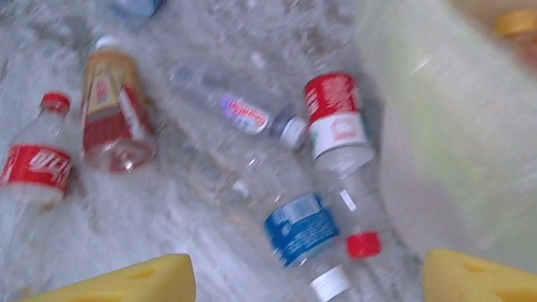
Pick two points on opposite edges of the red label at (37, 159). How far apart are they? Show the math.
Real size: about 4.1 cm
Endpoints: (34, 182), (39, 145)
Apparent size = sqrt((39 - 34)^2 + (182 - 145)^2) = 37 px
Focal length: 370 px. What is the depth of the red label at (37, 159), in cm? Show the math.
Distance from the camera = focal length * real size / apparent size = 370 * 4.1 / 37 = 41.0 cm
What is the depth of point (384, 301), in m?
0.351
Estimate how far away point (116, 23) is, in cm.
55.8
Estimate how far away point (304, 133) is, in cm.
41.4
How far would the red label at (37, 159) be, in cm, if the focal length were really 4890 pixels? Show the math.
Distance from the camera = focal length * real size / apparent size = 4890 * 4.1 / 37 = 541.9 cm
